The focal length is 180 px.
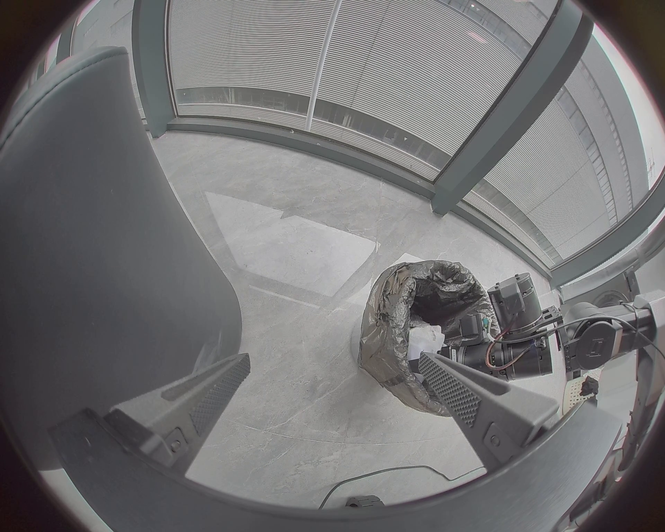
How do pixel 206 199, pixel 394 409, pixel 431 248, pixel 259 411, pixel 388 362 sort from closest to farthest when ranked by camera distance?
pixel 388 362 < pixel 259 411 < pixel 394 409 < pixel 206 199 < pixel 431 248

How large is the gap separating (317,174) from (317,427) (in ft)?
2.467

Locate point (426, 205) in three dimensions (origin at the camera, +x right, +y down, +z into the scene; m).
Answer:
(0.421, -0.270, 0.726)

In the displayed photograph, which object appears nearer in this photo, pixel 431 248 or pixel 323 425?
pixel 323 425

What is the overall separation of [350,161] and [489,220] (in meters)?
0.843

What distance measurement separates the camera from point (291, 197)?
0.536m

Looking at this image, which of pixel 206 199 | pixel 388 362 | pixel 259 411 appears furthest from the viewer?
pixel 206 199

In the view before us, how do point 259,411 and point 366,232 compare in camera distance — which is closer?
point 259,411

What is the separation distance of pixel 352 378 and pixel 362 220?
45.7cm

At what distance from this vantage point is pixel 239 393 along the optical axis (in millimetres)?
294

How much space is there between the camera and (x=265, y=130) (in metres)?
0.614

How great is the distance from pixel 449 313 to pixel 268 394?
39.2 centimetres

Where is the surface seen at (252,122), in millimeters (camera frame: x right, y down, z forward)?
(-358, -639, 618)

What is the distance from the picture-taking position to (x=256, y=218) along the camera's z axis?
47.2 centimetres

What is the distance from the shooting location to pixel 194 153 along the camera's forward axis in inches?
20.47

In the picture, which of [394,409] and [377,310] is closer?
[377,310]

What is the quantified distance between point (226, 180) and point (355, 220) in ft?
1.470

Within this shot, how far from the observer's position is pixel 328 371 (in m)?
0.359

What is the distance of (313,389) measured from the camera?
335 mm

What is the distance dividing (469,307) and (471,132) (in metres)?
0.698

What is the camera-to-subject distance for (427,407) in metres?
0.156

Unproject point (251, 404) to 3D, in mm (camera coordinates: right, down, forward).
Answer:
(-165, 282, 288)

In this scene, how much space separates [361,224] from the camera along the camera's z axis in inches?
22.03
